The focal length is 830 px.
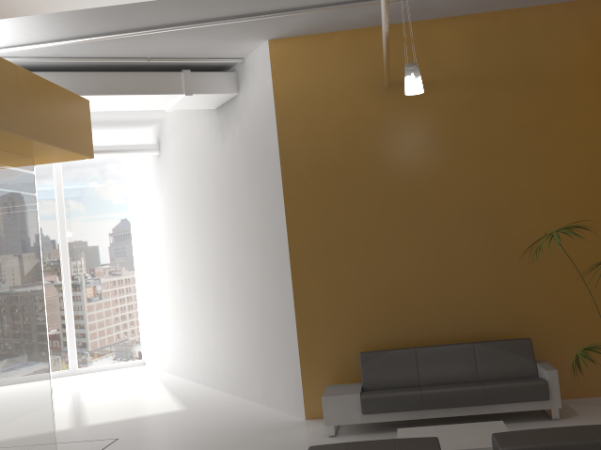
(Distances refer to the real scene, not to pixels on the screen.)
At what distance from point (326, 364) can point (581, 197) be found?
348 centimetres

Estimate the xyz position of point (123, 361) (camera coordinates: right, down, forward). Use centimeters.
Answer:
(-358, 276, 1694)

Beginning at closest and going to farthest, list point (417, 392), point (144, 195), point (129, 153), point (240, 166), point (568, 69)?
point (417, 392), point (568, 69), point (240, 166), point (129, 153), point (144, 195)

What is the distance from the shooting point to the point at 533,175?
9.53m

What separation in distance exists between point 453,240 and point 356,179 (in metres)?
1.32

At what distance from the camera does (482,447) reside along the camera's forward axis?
23.1 ft

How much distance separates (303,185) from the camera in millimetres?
9817

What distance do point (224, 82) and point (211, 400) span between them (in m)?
4.45

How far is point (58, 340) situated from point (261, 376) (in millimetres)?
6985

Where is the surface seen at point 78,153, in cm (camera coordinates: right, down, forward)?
(-250, -80, 935)

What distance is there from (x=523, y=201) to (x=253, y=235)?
344cm

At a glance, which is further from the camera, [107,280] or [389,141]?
[107,280]

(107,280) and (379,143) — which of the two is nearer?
(379,143)

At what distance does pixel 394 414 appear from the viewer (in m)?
8.61

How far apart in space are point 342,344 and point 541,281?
93.3 inches

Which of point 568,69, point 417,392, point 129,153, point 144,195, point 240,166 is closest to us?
point 417,392

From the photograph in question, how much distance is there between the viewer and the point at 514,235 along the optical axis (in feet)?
31.3

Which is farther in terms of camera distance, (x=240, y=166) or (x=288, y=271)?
(x=240, y=166)

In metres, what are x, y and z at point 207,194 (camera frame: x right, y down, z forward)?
(-1.40, -0.45, 12.50)

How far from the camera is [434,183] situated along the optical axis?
9.65 meters

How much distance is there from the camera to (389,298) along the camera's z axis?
9.67 meters

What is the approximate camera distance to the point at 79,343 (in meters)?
16.6

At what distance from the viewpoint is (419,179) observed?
967 centimetres
